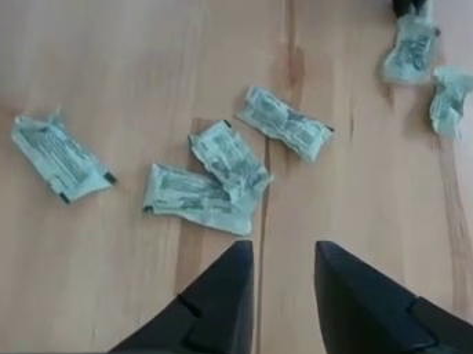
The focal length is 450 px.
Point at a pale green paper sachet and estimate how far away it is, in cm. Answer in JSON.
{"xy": [71, 170], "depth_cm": 22.1}
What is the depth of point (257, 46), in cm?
28.3
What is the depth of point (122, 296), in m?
0.217
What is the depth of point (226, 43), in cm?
27.8
